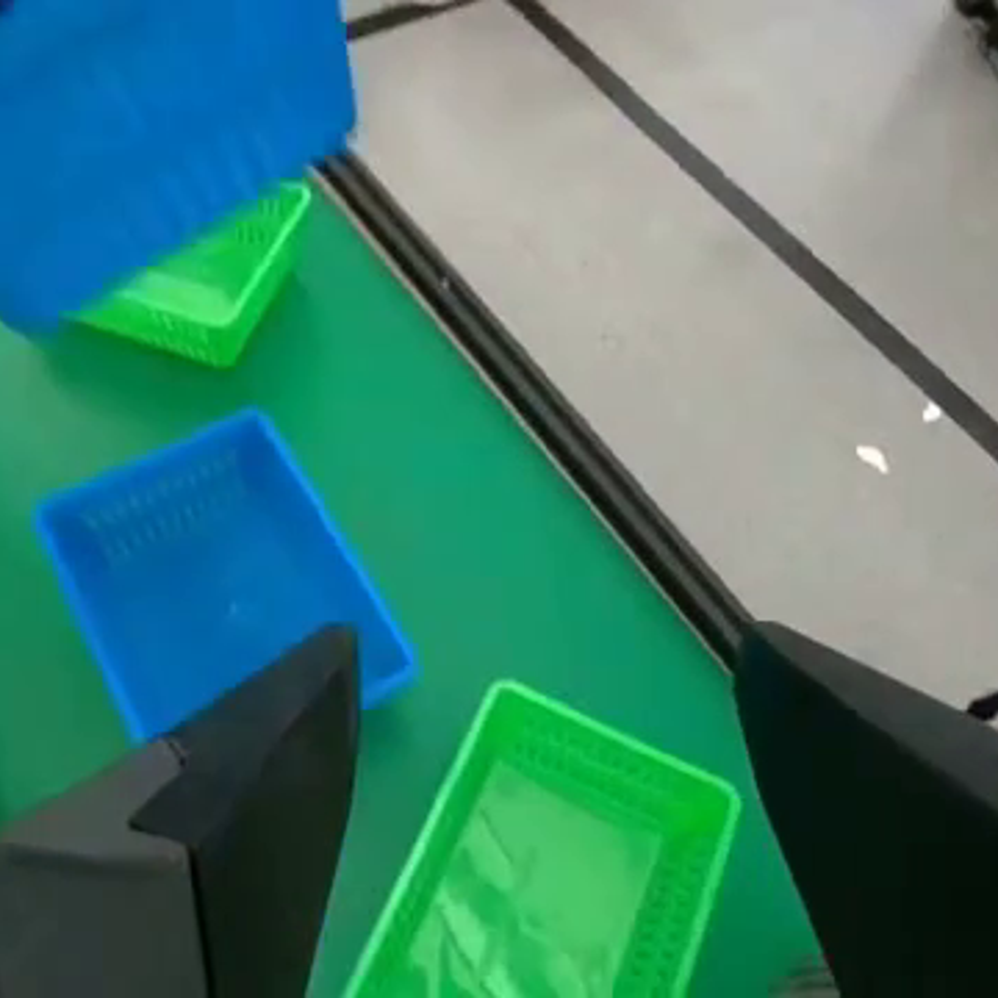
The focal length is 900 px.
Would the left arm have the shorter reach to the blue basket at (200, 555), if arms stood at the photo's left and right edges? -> yes
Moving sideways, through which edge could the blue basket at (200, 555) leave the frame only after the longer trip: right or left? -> right
